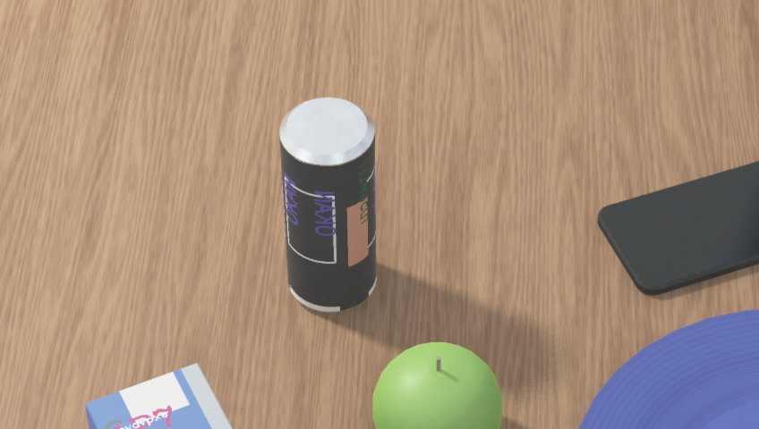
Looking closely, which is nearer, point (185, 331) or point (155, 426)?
point (155, 426)

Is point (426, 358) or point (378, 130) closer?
point (426, 358)

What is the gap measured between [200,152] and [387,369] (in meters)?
0.255

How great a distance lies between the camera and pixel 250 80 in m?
1.393

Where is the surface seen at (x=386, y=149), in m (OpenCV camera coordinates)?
(0.004, -0.041, 1.349)

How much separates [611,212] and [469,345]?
5.25 inches

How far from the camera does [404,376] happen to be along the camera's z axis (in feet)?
3.758

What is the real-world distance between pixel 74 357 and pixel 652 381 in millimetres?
335

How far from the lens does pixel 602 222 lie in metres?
1.295

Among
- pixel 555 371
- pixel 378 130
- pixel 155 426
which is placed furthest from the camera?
pixel 378 130

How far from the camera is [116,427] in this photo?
1.113 m

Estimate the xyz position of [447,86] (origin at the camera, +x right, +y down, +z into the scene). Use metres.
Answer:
(0.044, -0.084, 1.388)

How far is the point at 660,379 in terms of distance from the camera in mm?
1206

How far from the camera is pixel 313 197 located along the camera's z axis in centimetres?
118.1

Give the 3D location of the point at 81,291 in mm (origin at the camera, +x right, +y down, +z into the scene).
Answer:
(-179, 46, 1270)

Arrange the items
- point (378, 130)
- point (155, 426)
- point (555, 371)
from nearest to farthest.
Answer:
1. point (155, 426)
2. point (555, 371)
3. point (378, 130)

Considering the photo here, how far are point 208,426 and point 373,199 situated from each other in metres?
0.176

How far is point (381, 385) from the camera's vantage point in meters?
1.156

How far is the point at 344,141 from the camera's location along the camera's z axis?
1.166 metres

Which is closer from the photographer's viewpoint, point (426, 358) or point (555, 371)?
point (426, 358)

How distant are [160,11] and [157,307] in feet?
0.865

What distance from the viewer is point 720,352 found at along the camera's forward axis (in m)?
1.220

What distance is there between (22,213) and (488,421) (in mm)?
346
